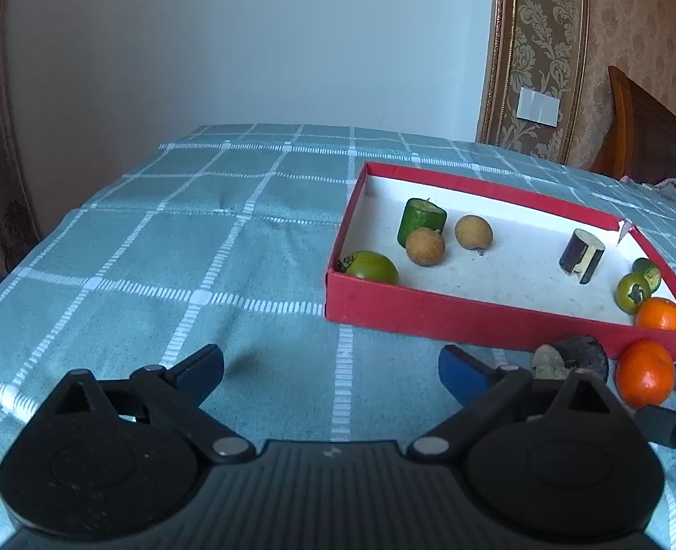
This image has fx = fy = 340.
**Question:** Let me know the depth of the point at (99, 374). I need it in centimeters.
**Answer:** 14.0 centimeters

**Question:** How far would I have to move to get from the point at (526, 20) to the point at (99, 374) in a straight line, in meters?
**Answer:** 1.055 meters

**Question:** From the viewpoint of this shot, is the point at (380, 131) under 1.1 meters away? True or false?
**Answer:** true

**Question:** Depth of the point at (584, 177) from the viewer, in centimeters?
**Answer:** 54.2 centimeters

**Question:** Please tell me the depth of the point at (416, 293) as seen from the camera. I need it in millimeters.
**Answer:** 163 millimeters

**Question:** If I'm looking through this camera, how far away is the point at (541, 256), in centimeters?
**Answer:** 26.3 centimeters

